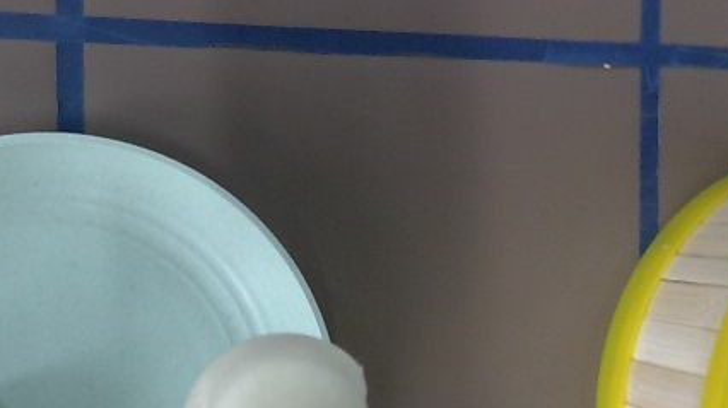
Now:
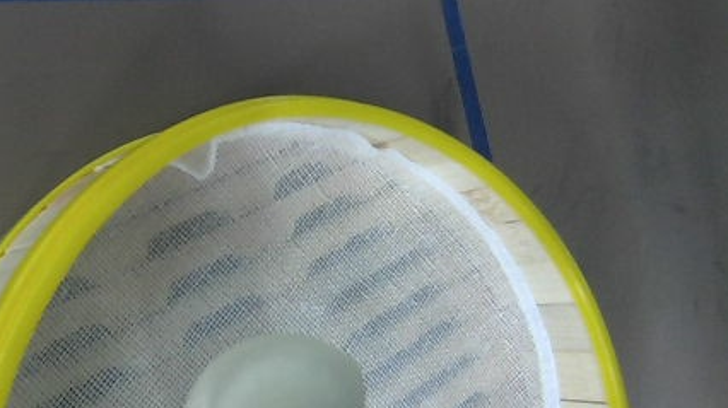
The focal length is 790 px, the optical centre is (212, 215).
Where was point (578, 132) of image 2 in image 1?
out of view
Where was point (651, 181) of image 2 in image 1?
out of view
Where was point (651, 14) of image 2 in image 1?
out of view
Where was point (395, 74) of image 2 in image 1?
out of view
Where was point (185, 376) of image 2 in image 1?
out of view
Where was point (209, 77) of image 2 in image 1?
out of view
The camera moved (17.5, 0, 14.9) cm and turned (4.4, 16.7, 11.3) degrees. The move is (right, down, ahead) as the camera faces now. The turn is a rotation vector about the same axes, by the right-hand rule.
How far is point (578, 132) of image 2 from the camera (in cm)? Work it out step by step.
Match in image 1: out of view, so can't triangulate
Depth by eye ≈ 37.1 cm
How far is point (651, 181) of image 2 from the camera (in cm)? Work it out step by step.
Match in image 1: out of view, so can't triangulate
Depth by eye ≈ 39.2 cm
